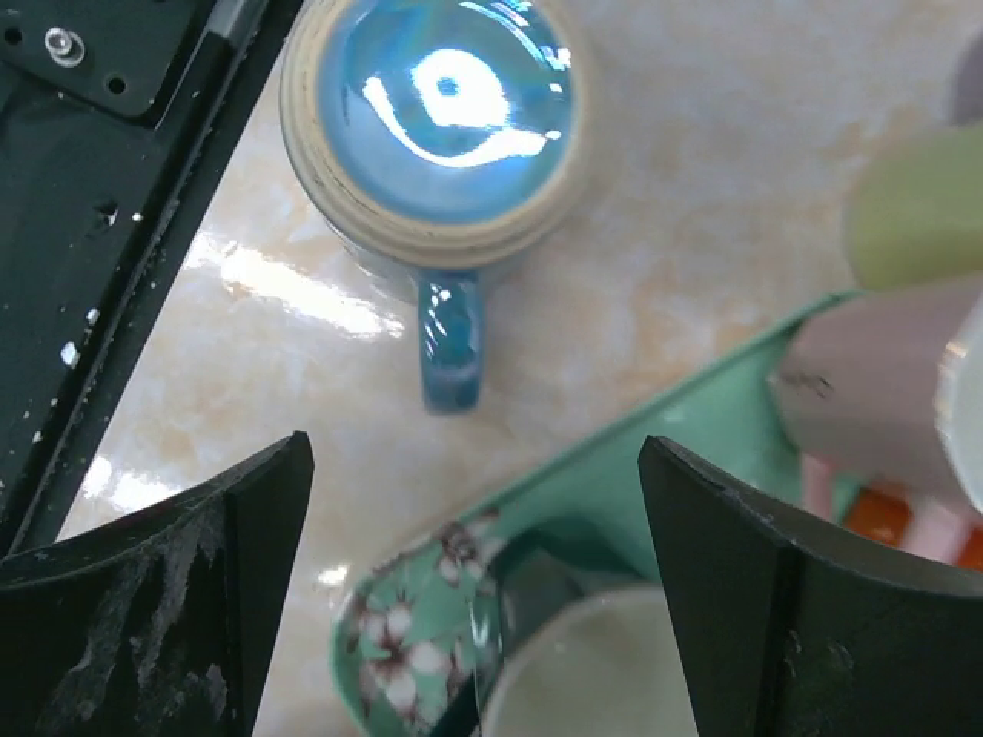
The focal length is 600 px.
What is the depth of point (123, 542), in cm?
8.4
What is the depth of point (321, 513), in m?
0.261
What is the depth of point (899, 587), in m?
0.061
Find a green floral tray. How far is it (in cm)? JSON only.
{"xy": [401, 637], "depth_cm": 26.3}
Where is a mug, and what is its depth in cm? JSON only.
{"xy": [438, 115], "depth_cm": 14.7}
